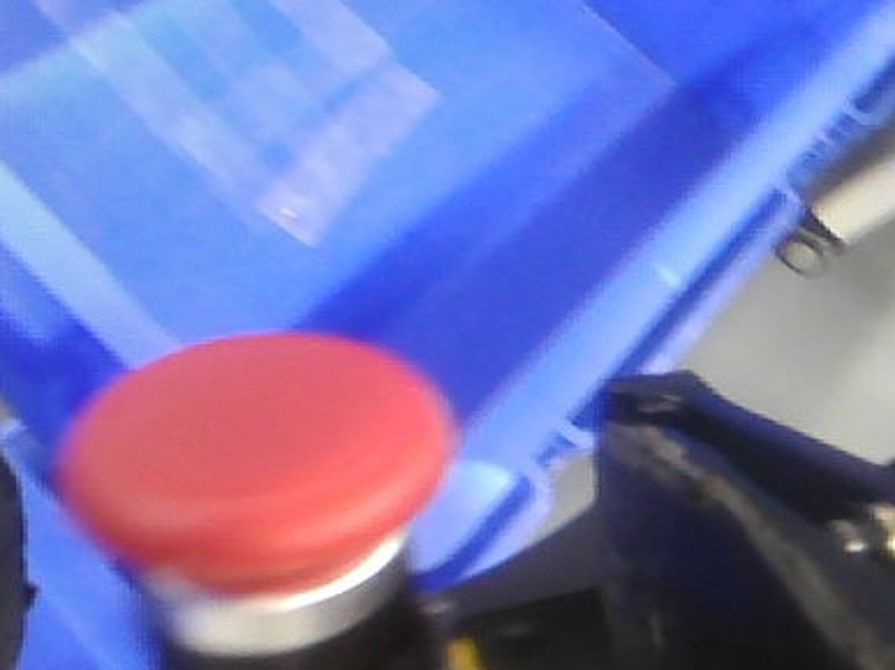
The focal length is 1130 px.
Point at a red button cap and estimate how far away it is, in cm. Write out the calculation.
Location: (246, 465)
Edges: (58, 463), (447, 463)
Apparent size = 447 - 58 = 389 px
True size ~ 4.4 cm
Depth = focal length * true size / apparent size = 1130 * 4.4 / 389 = 12.8 cm
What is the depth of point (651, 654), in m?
0.104
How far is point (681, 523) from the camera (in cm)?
10.0
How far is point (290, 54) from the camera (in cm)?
57.4
